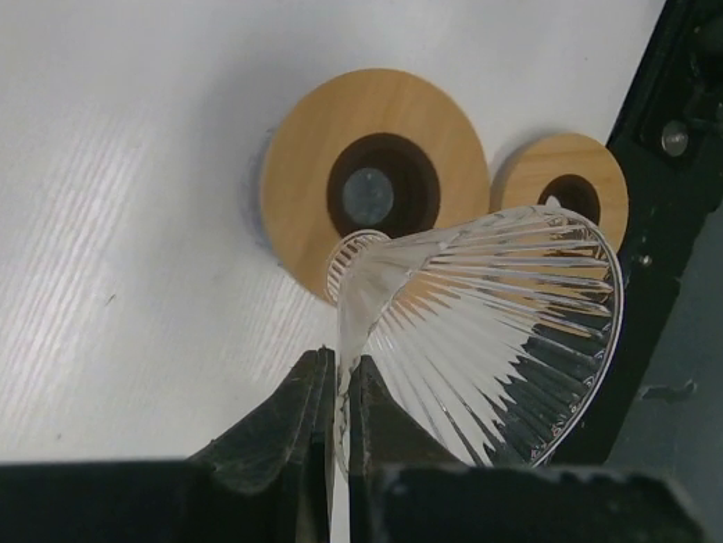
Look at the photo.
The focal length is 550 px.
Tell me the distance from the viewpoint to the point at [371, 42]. 36.4 centimeters.
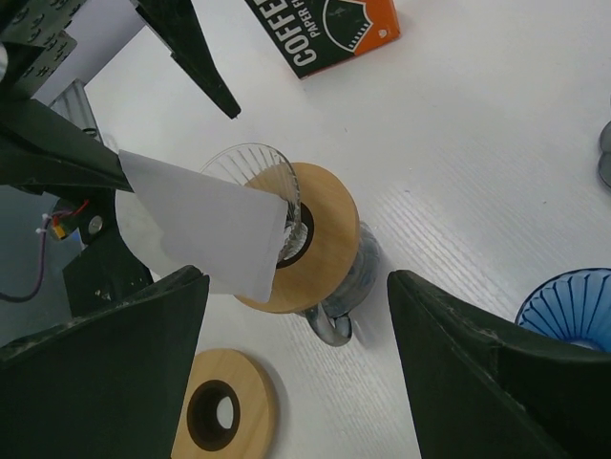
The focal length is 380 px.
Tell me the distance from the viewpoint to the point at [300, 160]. 43.7 centimeters.
